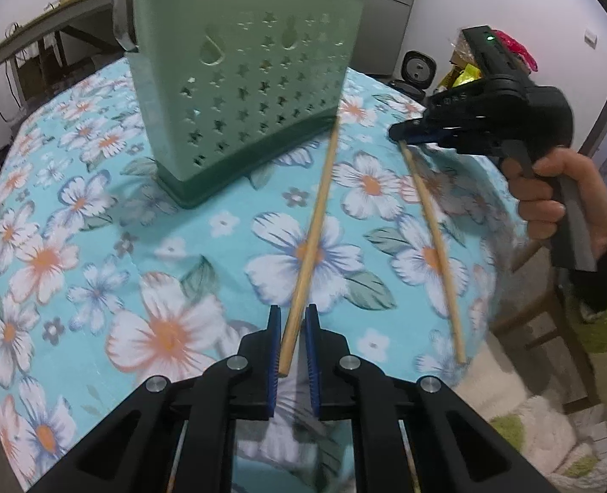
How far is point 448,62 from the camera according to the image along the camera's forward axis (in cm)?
144.2

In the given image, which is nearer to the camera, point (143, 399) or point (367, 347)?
point (143, 399)

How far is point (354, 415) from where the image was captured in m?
0.065

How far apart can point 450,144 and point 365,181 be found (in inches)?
4.53

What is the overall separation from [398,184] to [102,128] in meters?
0.309

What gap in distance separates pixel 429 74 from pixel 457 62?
23.0cm

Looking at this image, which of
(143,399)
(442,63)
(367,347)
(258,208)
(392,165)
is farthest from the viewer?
(442,63)

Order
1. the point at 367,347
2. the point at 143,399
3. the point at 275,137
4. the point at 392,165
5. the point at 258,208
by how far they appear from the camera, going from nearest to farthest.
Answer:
1. the point at 143,399
2. the point at 367,347
3. the point at 258,208
4. the point at 275,137
5. the point at 392,165

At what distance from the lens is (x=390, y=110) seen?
0.935 ft

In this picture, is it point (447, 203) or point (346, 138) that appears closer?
point (447, 203)

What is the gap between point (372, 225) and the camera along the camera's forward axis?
0.559 ft

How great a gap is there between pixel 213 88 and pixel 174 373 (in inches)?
5.83

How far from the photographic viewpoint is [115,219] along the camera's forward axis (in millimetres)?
144

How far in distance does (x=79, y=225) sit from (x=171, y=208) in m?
0.076

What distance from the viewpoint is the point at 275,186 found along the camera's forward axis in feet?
0.580

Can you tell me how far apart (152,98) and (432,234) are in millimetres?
198

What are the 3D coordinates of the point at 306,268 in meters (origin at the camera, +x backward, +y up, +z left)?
(-0.141, -0.012, -0.002)

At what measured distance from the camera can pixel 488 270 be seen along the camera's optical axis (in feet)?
0.570

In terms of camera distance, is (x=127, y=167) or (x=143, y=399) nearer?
(x=143, y=399)

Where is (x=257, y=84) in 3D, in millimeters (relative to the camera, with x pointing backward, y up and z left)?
(-141, 102, 28)

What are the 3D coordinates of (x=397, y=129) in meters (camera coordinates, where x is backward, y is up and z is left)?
(-0.230, 0.115, -0.094)

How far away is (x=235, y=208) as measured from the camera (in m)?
0.160

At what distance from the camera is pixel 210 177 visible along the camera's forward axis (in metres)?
0.162
